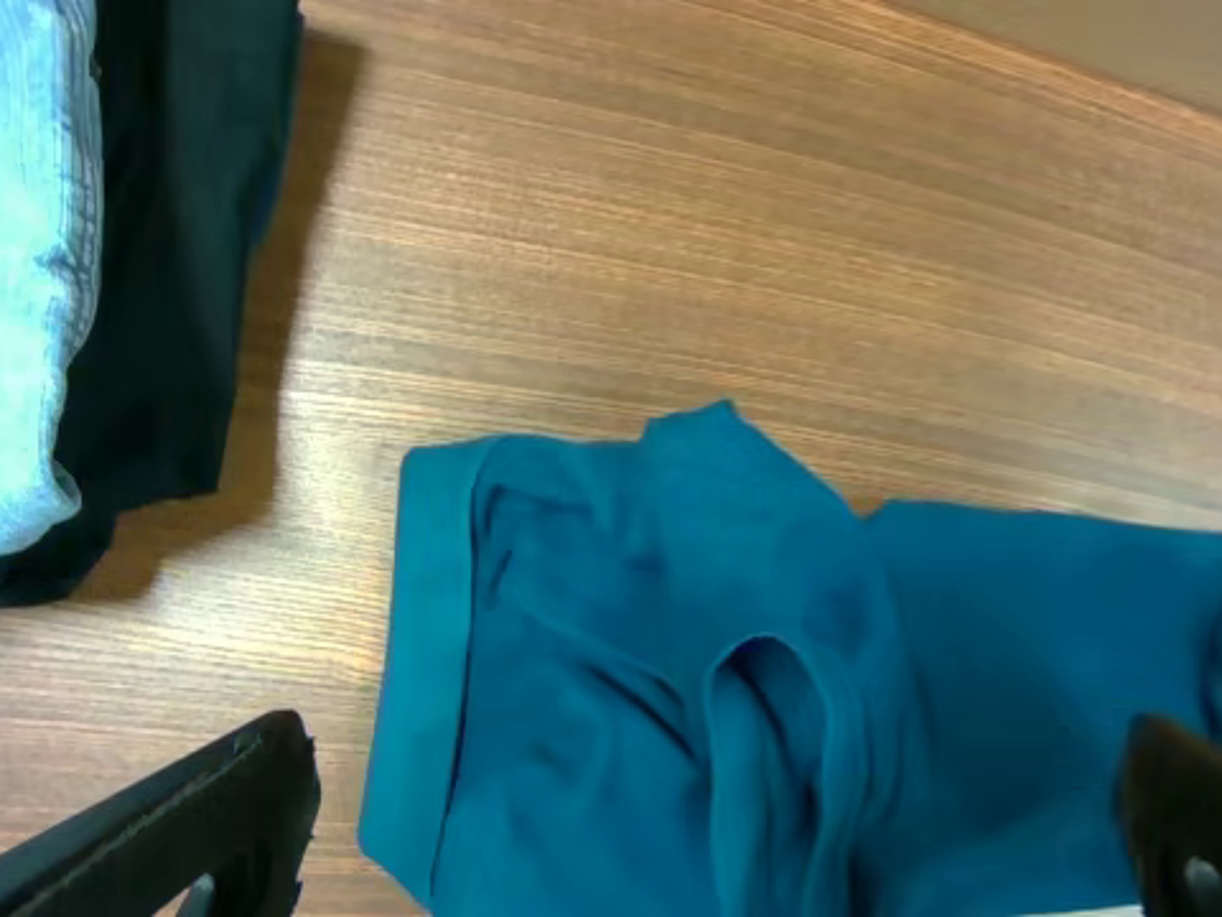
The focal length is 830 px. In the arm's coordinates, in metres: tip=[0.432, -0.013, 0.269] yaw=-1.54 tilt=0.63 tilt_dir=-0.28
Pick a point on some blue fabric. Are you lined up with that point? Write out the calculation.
Blue fabric: pixel (757, 704)
Where the gripper would land, going straight down: (585, 621)
Offset right in the image ≈ 0.070 m
Offset up in the image ≈ -0.033 m
Image right, in the arm's axes = (cos(yaw), sin(yaw)) = (cos(-1.54), sin(-1.54)) = (0.031, -1.000)
Image up, in the arm's axes = (-sin(yaw), cos(yaw)) = (1.000, 0.031)
Move = offset right × image right + offset up × image up = 0.070 × (0.031, -1.000) + (-0.033) × (1.000, 0.031) = (-0.031, -0.071) m
New position = tip + move = (0.432, -0.013) + (-0.031, -0.071) = (0.401, -0.084) m
Distance to move = √((-0.031)² + (-0.071)²) = 0.077 m
Lined up (within 0.02 m)? 0.077 ≥ 0.02, so no
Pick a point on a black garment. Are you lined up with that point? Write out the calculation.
Black garment: pixel (197, 54)
Where the gripper would land, going straight down: (585, 621)
Offset right in the image ≈ -0.155 m
Offset up in the image ≈ 0.216 m
Image right, in the arm's axes = (cos(yaw), sin(yaw)) = (cos(-1.54), sin(-1.54)) = (0.031, -1.000)
Image up, in the arm's axes = (-sin(yaw), cos(yaw)) = (1.000, 0.031)
Move = offset right × image right + offset up × image up = -0.155 × (0.031, -1.000) + 0.216 × (1.000, 0.031) = (0.211, 0.162) m
New position = tip + move = (0.432, -0.013) + (0.211, 0.162) = (0.643, 0.149) m
Distance to move = √(0.211² + 0.162²) = 0.266 m
Lined up (within 0.02 m)? 0.266 ≥ 0.02, so no
